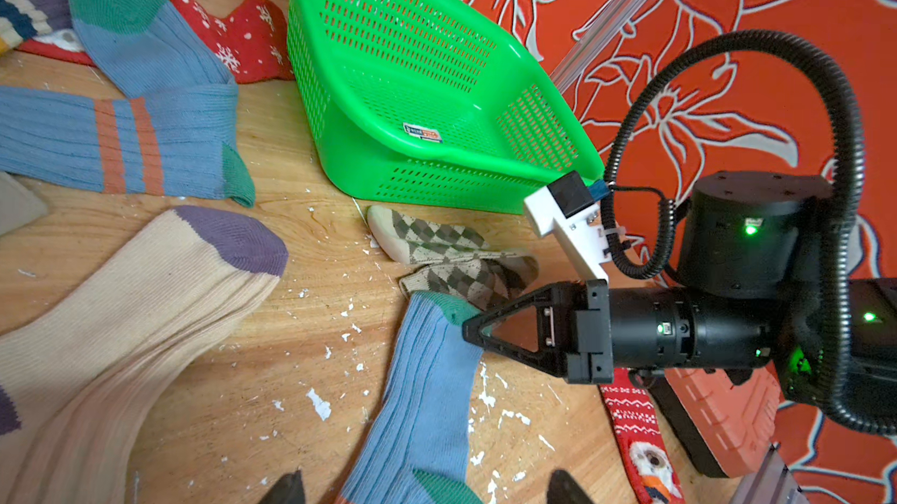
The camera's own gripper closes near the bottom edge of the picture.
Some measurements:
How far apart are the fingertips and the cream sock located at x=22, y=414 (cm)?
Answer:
The distance separating the cream sock located at x=22, y=414 from the fingertips is 18.2 centimetres.
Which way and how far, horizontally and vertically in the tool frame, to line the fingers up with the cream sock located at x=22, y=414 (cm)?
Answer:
Aligning the claw with the cream sock located at x=22, y=414 in the gripper frame takes 17.2 centimetres left and 2.9 centimetres down.
